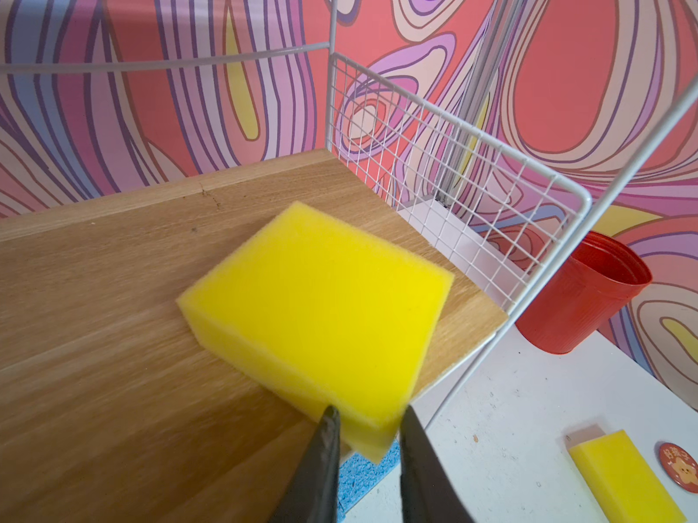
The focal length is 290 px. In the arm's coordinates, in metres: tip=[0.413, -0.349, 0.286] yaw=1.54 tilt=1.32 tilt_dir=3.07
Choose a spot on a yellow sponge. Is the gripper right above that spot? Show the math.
Yellow sponge: at (323, 294)
Spot straight below the gripper: (365, 425)
Gap right in the picture ≈ -0.018 m
Gap up in the picture ≈ 0.039 m
Picture right, in the arm's axes = (cos(yaw), sin(yaw)) = (cos(1.54), sin(1.54)) = (0.031, 1.000)
Picture up, in the arm's axes = (-sin(yaw), cos(yaw)) = (-1.000, 0.031)
Move = gap right * picture right + gap up * picture up = -0.018 * (0.031, 1.000) + 0.039 * (-1.000, 0.031) = (-0.040, -0.017) m
Goal = tip + move = (0.413, -0.349) + (-0.040, -0.017) = (0.373, -0.366) m
Distance to move = sqrt((-0.040)^2 + (-0.017)^2) = 0.043 m
Lined up (within 0.02 m)? 0.043 >= 0.02, so no
